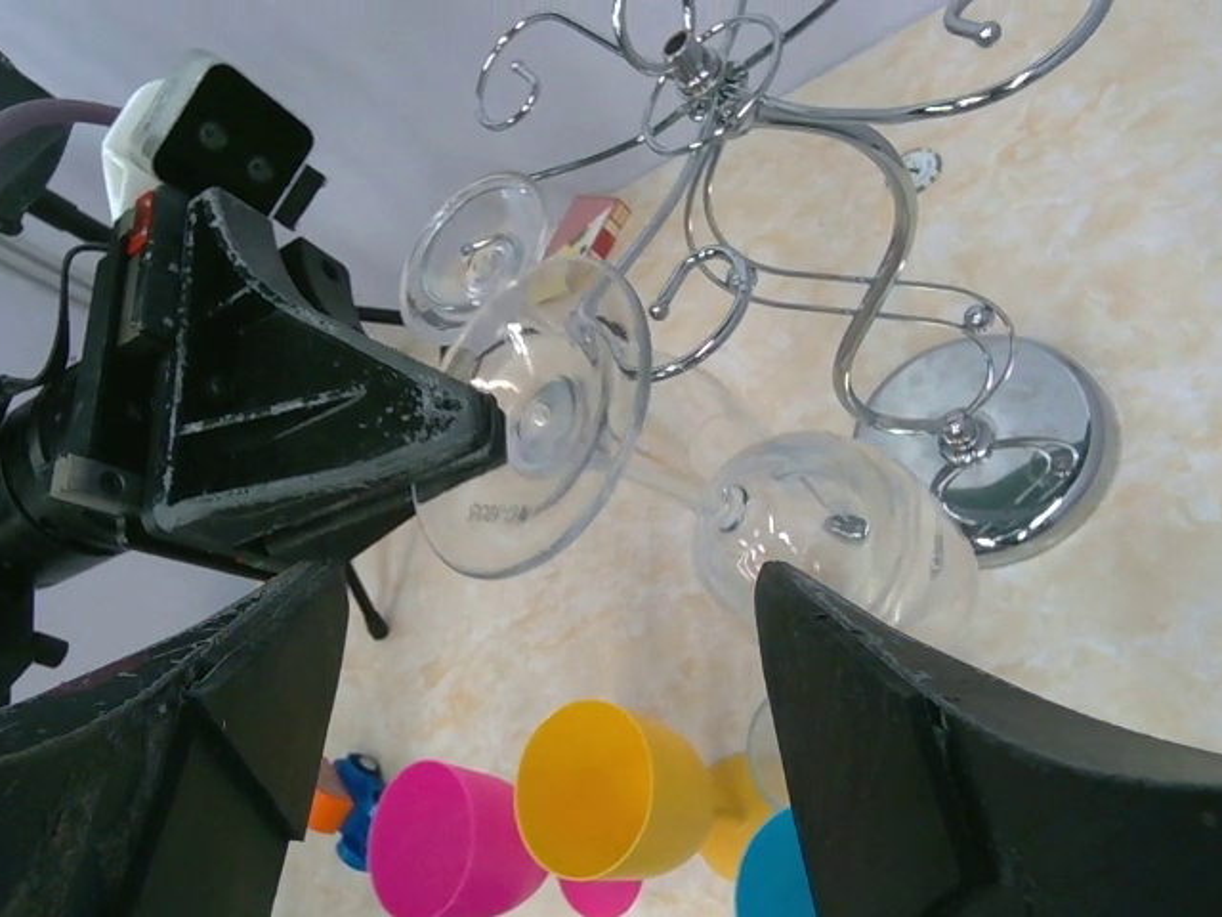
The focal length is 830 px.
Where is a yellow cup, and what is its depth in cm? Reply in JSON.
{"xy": [613, 784], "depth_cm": 41.6}
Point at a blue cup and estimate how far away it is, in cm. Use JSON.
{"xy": [781, 870], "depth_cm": 32.7}
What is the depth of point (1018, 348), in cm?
50.2
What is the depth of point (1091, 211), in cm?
51.6
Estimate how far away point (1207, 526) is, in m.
0.414
